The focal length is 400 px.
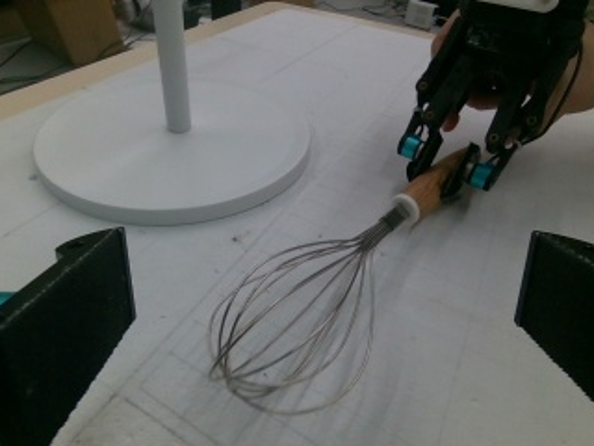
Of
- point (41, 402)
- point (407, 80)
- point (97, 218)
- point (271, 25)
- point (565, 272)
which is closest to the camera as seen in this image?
point (41, 402)

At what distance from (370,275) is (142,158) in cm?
17.5

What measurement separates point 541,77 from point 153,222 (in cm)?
25.5

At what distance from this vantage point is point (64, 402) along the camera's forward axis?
0.223 ft

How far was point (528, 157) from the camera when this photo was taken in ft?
1.151

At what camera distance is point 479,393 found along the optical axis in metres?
0.180

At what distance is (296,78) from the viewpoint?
0.441 meters

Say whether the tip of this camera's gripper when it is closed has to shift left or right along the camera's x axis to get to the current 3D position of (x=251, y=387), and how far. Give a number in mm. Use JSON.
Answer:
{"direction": "left", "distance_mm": 26}

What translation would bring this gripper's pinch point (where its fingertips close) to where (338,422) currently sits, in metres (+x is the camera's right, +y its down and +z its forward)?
(0.010, 0.075, 0.051)

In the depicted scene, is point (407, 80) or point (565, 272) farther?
point (407, 80)

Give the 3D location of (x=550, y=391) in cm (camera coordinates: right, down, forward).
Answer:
(11.4, 7.6, 18.4)

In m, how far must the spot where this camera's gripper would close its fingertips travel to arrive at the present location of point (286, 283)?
0.109

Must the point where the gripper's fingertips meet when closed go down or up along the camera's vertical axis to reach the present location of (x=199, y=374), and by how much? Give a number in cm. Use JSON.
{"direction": "down", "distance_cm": 6.0}

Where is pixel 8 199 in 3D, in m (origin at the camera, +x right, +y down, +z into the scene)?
(-0.185, -0.015, 0.248)

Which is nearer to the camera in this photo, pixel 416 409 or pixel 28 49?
pixel 416 409

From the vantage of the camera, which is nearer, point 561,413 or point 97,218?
point 561,413

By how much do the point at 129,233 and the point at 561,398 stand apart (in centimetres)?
23.6

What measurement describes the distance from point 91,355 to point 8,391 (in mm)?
22

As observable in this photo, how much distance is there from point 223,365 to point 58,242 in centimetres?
12.6

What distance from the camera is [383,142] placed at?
1.148ft

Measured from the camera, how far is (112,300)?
8.6 cm

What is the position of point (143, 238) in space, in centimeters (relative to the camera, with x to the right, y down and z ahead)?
(-9.1, 0.9, 23.4)

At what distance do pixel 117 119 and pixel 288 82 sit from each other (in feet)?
0.626

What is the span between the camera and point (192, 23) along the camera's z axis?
7.346 feet

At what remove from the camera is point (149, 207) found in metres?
0.239

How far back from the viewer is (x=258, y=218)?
257 mm

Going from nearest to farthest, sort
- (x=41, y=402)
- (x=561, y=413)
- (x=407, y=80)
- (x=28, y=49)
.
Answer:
(x=41, y=402)
(x=561, y=413)
(x=407, y=80)
(x=28, y=49)
